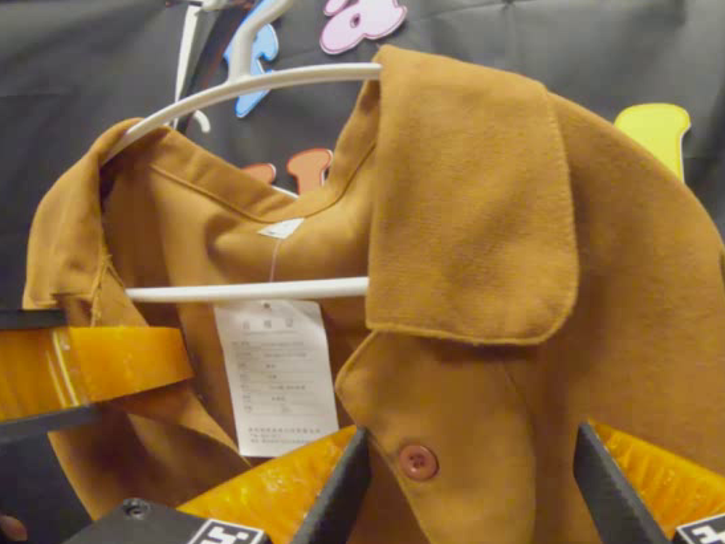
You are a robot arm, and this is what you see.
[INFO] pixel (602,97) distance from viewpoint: 58.4 centimetres
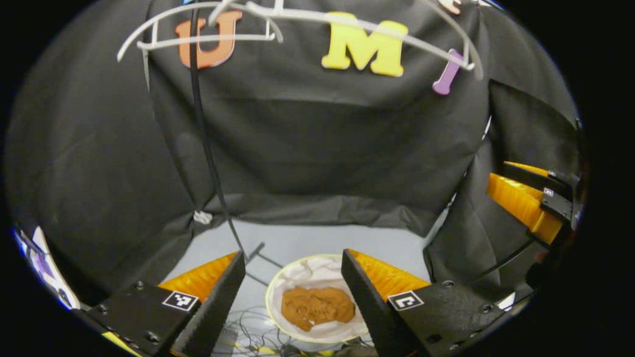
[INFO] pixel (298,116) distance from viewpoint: 72.7 centimetres
